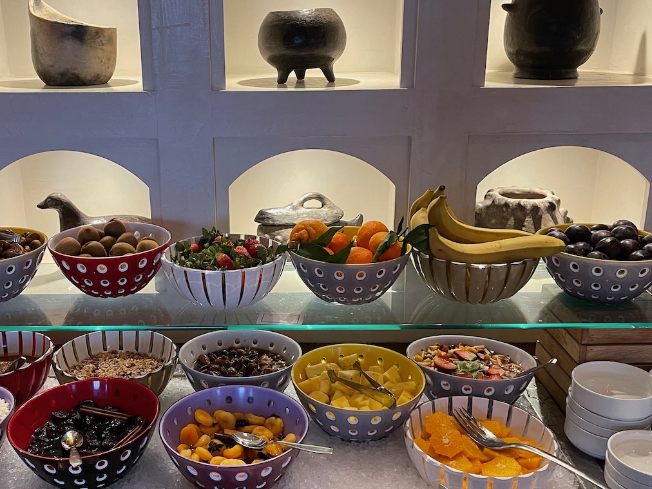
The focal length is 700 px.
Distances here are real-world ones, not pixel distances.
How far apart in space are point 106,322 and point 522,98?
1.04 m

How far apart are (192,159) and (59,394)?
2.06ft

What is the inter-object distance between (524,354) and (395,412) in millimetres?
354

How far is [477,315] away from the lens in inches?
51.2

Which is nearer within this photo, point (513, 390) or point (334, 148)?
point (513, 390)

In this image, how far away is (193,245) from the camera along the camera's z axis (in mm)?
1345

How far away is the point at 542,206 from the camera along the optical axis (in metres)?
1.68

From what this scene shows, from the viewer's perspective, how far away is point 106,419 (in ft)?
4.07

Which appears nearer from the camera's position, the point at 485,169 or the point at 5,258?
the point at 5,258

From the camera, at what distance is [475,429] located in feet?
4.18

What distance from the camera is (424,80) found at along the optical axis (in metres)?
1.62

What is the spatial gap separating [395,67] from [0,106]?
3.39 ft

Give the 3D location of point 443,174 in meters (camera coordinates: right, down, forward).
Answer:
(0.28, -0.17, 1.70)

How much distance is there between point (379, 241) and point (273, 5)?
39.0 inches

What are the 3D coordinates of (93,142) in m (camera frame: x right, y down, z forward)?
(-0.55, -0.24, 1.62)

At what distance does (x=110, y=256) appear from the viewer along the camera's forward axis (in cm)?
130

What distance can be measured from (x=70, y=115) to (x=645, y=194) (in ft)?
4.54

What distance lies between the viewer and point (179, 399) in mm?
1437

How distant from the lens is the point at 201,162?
165cm

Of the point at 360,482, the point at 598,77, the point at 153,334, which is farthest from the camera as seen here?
the point at 598,77

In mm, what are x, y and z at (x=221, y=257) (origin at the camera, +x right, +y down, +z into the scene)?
(-190, 23, 1259)

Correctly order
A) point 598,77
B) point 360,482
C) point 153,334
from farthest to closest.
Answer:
1. point 598,77
2. point 153,334
3. point 360,482
